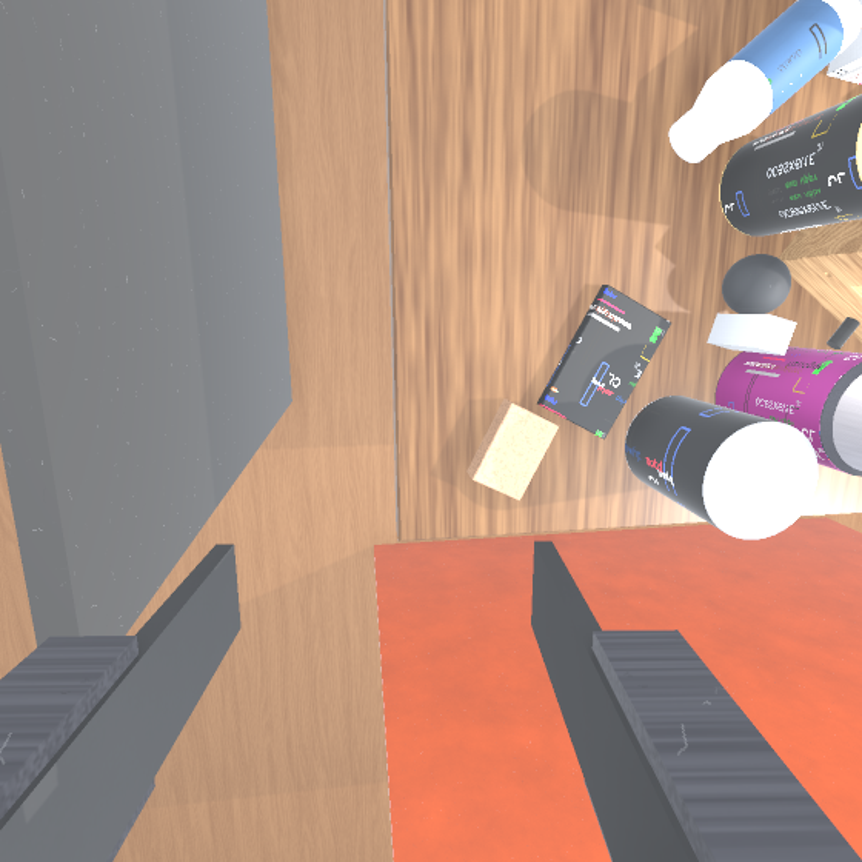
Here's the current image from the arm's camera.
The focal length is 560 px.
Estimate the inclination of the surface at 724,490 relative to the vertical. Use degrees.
90

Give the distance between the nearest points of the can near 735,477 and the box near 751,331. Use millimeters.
43

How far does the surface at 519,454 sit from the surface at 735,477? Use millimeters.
137

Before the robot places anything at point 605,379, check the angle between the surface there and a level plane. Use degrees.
0

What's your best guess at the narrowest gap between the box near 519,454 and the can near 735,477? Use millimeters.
61

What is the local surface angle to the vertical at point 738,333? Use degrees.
0

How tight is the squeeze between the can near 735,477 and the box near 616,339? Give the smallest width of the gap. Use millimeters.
16

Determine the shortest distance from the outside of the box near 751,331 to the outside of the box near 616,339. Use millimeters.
38

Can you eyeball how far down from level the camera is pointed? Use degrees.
76

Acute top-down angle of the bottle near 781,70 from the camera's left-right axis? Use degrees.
41

